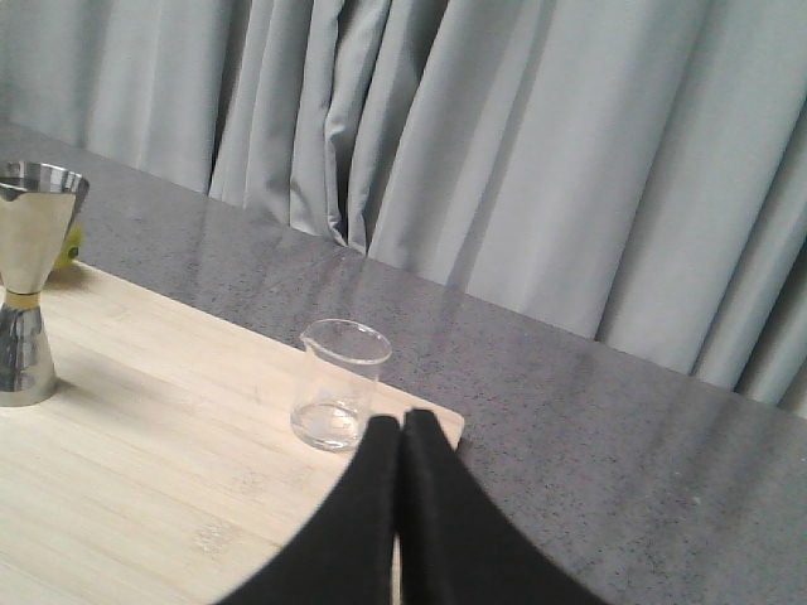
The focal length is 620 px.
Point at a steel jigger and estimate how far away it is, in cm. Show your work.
Position in the image: (40, 194)
Edges: (44, 164), (44, 400)
Span in pixels = 400 - 164 = 236 px
True span ≈ 12.2 cm
Distance = focal length · true span / span in pixels = 620 · 12.2 / 236 = 32.1 cm
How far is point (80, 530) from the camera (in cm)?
25.7
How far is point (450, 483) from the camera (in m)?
0.087
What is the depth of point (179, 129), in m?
0.809
